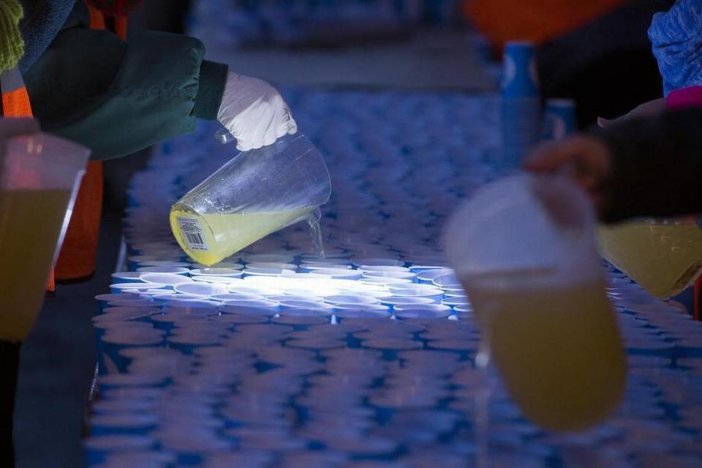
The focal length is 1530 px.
width of the clear plastic pitcher located at (x=541, y=298) in meters? Format: JSON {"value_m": 0.12}
width of the green jacket sleeve located at (x=123, y=88) in meters? Format: JSON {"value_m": 0.15}
width of the white latex glove located at (x=254, y=112) in meters? Format: JSON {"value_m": 0.10}
Give me the range from the camera to the green jacket sleeve located at (x=123, y=88). I need it in meters. Format: JSON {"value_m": 1.98}
Next: overall length of the clear plastic pitcher located at (x=541, y=298). I need it in meters. Format: JSON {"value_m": 0.24}
In this picture, how far from the camera is the white latex glove located at (x=254, y=112) in meters? Format: JSON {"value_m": 2.03}
